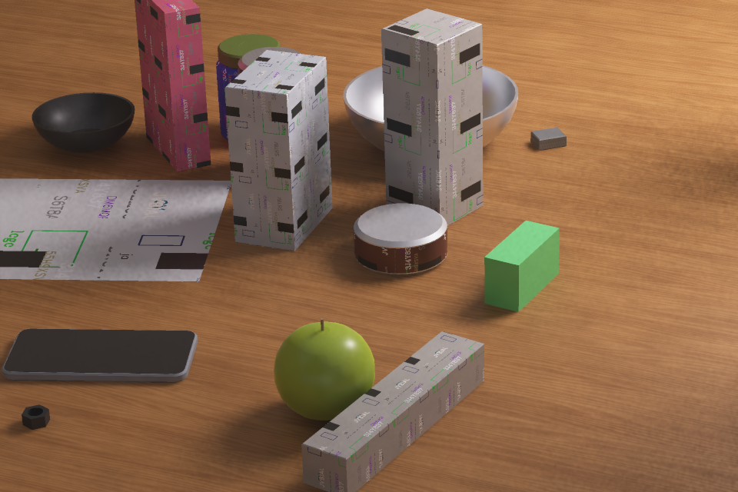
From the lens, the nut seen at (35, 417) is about five feet away.
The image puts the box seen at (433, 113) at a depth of six feet.
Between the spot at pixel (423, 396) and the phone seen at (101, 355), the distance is one foot.
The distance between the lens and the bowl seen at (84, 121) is seven feet.
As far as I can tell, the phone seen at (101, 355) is six feet from the camera.
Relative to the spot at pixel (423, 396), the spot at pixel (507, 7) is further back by three feet.
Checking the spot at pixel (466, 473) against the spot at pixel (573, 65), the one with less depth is the spot at pixel (466, 473).
